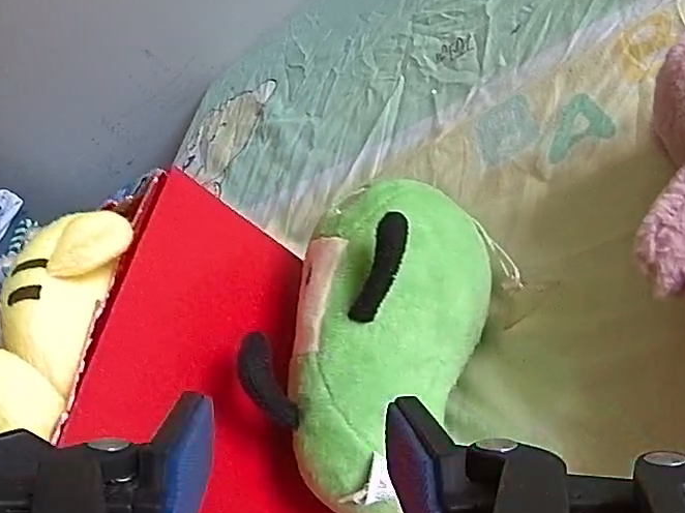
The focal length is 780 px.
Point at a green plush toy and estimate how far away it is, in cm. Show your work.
Position in the image: (382, 334)
Edge pixels: (301, 477), (440, 190)
Apparent size = √((440 − 301)² + (477 − 190)²) = 319 px
Physical size ≈ 11.6 cm
Depth = focal length × physical size ÷ apparent size = 780 × 11.6 ÷ 319 = 28.4 cm
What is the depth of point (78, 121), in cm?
95.0
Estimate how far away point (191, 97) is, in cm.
86.9
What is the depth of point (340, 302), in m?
0.267
